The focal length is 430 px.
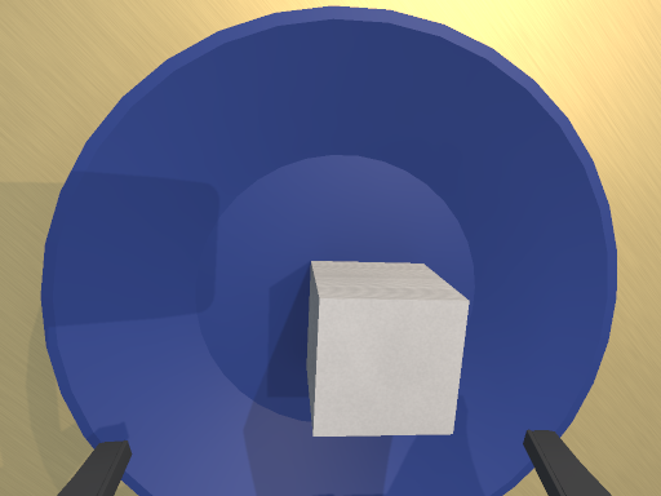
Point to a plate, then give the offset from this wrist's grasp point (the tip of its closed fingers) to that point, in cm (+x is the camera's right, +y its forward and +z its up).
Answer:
(297, 185), offset (-1.0, 1.8, 7.1)

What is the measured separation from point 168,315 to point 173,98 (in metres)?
0.065

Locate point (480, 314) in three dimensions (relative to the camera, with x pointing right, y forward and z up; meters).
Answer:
(0.051, 0.148, -0.023)

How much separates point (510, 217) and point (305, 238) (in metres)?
0.065

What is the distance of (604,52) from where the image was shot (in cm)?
13.8

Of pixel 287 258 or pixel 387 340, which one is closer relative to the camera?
pixel 387 340

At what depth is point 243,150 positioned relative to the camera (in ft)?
0.412

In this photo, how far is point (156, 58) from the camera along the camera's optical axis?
12.6cm

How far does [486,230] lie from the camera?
5.50 inches

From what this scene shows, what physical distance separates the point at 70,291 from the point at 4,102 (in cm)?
5.9

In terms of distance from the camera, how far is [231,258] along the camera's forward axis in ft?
0.448

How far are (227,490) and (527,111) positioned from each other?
0.475 feet

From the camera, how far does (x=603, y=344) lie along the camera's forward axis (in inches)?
5.28

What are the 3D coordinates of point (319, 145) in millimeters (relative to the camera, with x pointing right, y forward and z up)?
(-3, 130, 31)

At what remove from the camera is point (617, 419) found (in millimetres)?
169

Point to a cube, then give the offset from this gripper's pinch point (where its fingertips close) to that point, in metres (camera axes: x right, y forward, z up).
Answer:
(384, 349), offset (0.014, -0.008, 0.026)

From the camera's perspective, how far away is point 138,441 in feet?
0.427

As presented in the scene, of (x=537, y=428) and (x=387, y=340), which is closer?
(x=387, y=340)

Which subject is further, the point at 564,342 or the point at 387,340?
the point at 564,342
